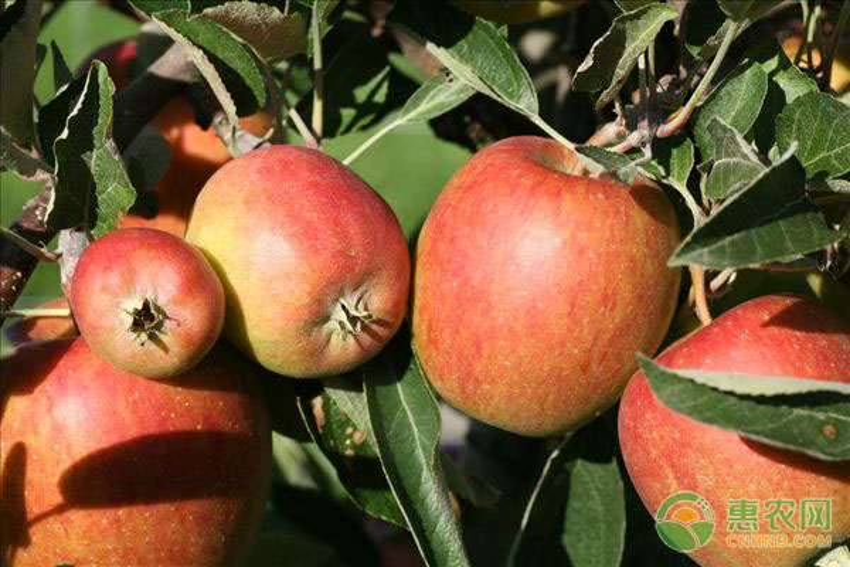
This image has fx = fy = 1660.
What is the distance between the camera and the apple at (540, 287) (cm)? Roughly is fine.
Answer: about 45cm
Which of point (343, 57) and the green leaf at (89, 163) is the camera farther from?
Answer: point (343, 57)
Could you estimate how far point (366, 323) is from the camera (cm)? Roughly is fine.
Answer: about 46cm
What distance separates point (221, 390) from the camera (cm)? Roughly is fine.
Answer: about 47cm
If I'm looking through this camera, how far away is point (546, 345) (cm)? Roughly is fine.
Answer: about 45cm
